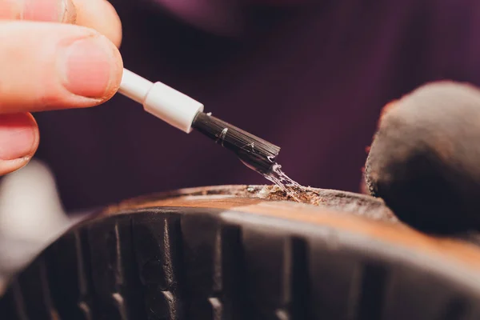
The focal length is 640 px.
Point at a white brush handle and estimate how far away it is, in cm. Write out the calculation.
Location: (161, 101)
Opposite edges: (122, 79), (194, 118)
Size in pixels = √((194 - 122)² + (118 - 79)²) = 82 px
Actual size ≈ 1.8 cm
Depth = focal length × actual size / size in pixels = 640 × 1.8 / 82 = 14.0 cm
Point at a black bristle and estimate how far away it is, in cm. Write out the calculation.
Location: (238, 142)
Opposite edges: (195, 118), (275, 162)
Size in pixels = √((275 - 195)² + (162 - 118)²) = 91 px
Actual size ≈ 1.9 cm
Depth = focal length × actual size / size in pixels = 640 × 1.9 / 91 = 13.4 cm
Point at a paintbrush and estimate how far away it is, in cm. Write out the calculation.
Location: (198, 120)
Opposite edges: (122, 78), (277, 165)
Size in pixels = √((277 - 122)² + (165 - 78)²) = 178 px
Actual size ≈ 3.8 cm
Depth = focal length × actual size / size in pixels = 640 × 3.8 / 178 = 13.7 cm
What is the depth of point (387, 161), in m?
0.107
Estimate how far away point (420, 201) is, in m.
0.104
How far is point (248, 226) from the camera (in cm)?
11.1
